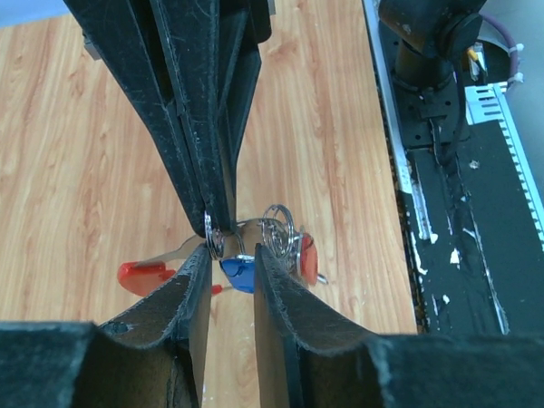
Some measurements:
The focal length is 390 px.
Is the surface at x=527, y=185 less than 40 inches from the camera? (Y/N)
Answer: Y
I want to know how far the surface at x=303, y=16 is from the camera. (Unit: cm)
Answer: Close to 56.3 centimeters.
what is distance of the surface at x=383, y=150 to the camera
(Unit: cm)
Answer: Roughly 46.6 centimeters.
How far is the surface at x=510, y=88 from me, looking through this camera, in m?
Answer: The depth is 0.475 meters.
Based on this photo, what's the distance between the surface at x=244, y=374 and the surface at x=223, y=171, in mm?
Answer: The distance is about 322 millimeters.
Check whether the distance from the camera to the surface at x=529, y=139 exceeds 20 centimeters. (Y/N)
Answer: Y
